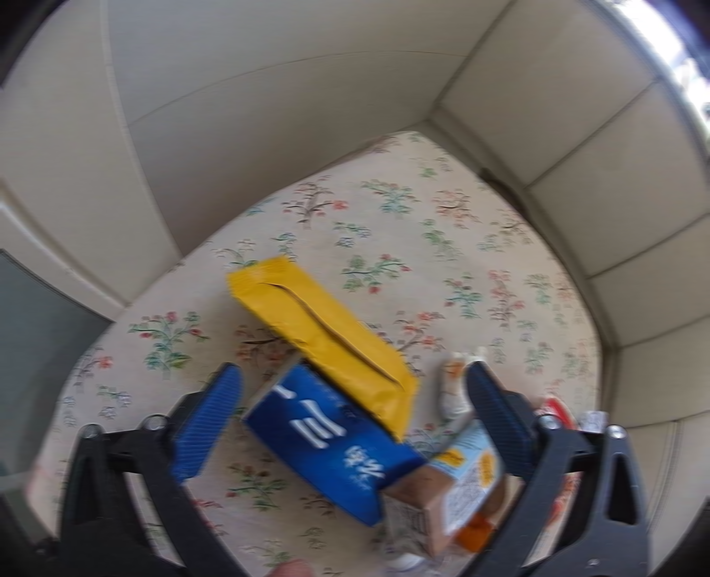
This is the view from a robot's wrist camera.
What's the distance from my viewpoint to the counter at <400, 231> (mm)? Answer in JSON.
{"value_mm": 233}
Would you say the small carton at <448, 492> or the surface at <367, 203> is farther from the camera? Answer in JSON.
{"value": "surface at <367, 203>"}
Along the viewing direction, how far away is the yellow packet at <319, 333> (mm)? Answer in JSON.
{"value_mm": 140}
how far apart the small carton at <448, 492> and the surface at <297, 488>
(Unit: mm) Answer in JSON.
{"value_mm": 97}
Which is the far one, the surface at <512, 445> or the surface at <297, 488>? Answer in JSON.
{"value": "surface at <297, 488>"}
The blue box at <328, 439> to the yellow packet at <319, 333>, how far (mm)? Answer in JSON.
{"value_mm": 57}
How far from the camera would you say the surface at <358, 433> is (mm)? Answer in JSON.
{"value_mm": 134}
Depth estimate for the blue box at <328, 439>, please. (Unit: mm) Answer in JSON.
{"value_mm": 128}
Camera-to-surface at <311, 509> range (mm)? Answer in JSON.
{"value_mm": 142}
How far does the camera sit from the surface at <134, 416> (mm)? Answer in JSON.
{"value_mm": 120}
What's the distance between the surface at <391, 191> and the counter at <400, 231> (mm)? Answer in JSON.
{"value_mm": 45}
